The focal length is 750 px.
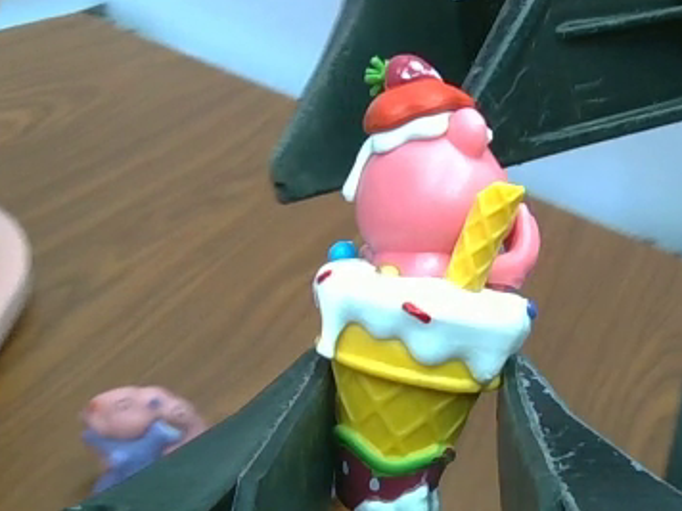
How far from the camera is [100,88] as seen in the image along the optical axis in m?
0.707

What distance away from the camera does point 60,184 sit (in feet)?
1.880

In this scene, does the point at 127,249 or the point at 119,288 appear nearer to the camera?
the point at 119,288

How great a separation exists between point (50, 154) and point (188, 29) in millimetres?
317

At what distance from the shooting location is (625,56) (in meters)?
0.160

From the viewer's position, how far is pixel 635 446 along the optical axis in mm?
431

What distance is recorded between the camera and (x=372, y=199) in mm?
129

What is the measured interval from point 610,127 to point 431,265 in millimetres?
60

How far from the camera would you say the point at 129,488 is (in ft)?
0.289

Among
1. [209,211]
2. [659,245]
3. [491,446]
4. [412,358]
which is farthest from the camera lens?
[659,245]

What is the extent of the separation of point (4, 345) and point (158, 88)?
1.148 feet

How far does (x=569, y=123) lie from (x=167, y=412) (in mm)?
240

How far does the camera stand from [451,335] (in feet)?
0.389

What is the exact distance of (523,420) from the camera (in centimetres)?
10.5

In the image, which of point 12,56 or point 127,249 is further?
point 12,56

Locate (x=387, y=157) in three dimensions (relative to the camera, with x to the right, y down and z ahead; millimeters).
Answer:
(8, -17, 128)

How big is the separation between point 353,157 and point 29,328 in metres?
0.305

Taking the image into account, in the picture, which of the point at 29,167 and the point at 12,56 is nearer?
the point at 29,167

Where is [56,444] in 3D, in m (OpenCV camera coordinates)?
(-0.137, 0.093, 0.389)

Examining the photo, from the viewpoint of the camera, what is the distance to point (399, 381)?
4.84 inches

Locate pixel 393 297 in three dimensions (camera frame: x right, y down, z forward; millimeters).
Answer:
(9, 7, 120)

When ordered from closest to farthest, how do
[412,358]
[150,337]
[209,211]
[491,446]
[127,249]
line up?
1. [412,358]
2. [491,446]
3. [150,337]
4. [127,249]
5. [209,211]

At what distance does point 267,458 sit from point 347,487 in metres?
0.043
